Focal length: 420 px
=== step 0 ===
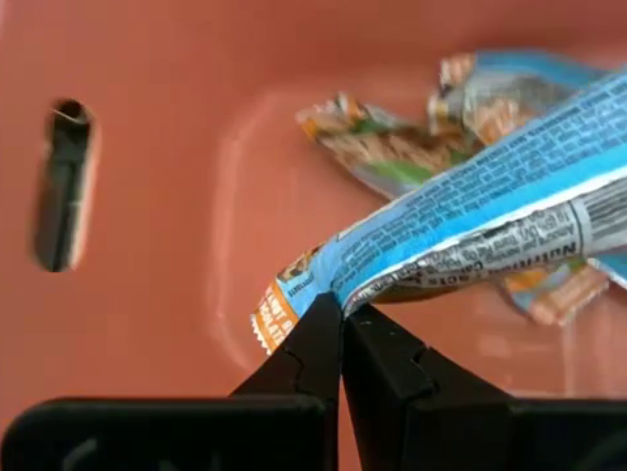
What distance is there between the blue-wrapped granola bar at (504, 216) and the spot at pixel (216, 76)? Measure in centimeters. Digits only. 15.2
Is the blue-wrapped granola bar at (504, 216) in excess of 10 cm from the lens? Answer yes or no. no
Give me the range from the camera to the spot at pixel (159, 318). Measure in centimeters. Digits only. 17.8
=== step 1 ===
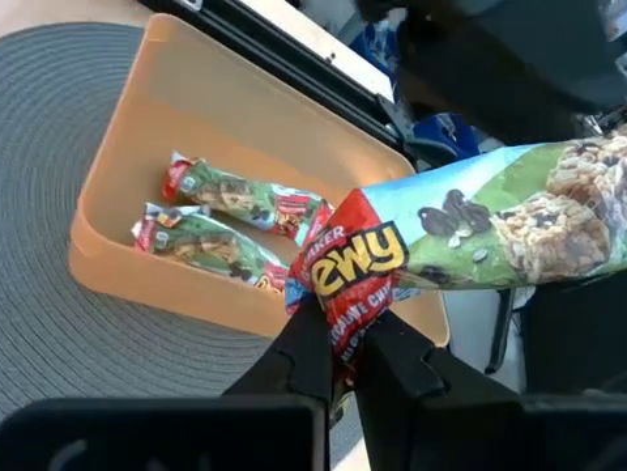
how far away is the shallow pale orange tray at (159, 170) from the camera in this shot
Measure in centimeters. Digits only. 28.9
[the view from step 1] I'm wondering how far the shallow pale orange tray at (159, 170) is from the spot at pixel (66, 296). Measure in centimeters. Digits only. 11.1
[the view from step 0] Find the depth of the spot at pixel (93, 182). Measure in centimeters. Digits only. 14.8
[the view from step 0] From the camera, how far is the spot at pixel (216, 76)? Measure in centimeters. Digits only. 19.0
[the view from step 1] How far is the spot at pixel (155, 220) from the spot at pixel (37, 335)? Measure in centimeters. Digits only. 8.5
